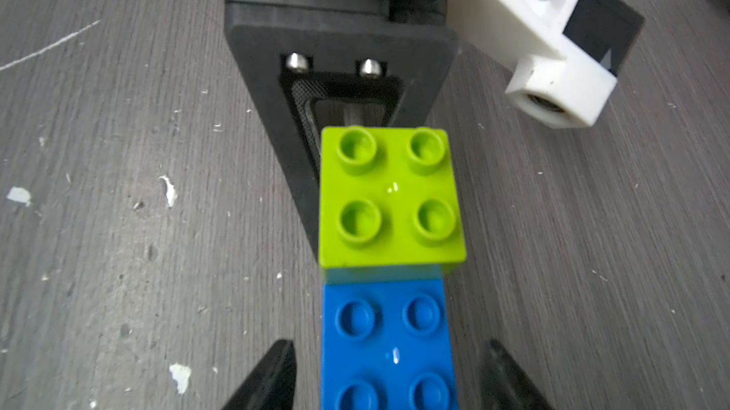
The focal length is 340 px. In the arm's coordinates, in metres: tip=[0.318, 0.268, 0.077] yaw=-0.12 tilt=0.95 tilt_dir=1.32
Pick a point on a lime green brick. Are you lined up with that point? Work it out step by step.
Lime green brick: pixel (391, 233)
Where the gripper would land if lowered vertically: (399, 355)
Offset right in the picture ≈ -0.008 m
Offset up in the picture ≈ 0.023 m
Picture right, in the arm's axes = (cos(yaw), sin(yaw)) = (cos(-0.12), sin(-0.12)) = (0.993, -0.120)
Picture up, in the arm's axes = (-sin(yaw), cos(yaw)) = (0.120, 0.993)
Move = offset right · picture right + offset up · picture up = -0.008 · (0.993, -0.120) + 0.023 · (0.120, 0.993) = (-0.005, 0.024) m
New position = tip + move = (0.318, 0.268) + (-0.005, 0.024) = (0.313, 0.292) m
Distance to move = √((-0.005)² + 0.024²) = 0.025 m
Lined up (within 0.02 m)? 0.025 ≥ 0.02, so no
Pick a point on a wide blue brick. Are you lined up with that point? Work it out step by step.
Wide blue brick: pixel (388, 362)
Where the gripper would land if lowered vertically: (399, 355)
Offset right in the picture ≈ -0.006 m
Offset up in the picture ≈ -0.001 m
Picture right, in the arm's axes = (cos(yaw), sin(yaw)) = (cos(-0.12), sin(-0.12)) = (0.993, -0.120)
Picture up, in the arm's axes = (-sin(yaw), cos(yaw)) = (0.120, 0.993)
Move = offset right · picture right + offset up · picture up = -0.006 · (0.993, -0.120) + (-0.001) · (0.120, 0.993) = (-0.006, 0.000) m
New position = tip + move = (0.318, 0.268) + (-0.006, 0.000) = (0.312, 0.268) m
Distance to move = √((-0.006)² + 0.000²) = 0.006 m
Lined up (within 0.02 m)? 0.006 < 0.02, so yes
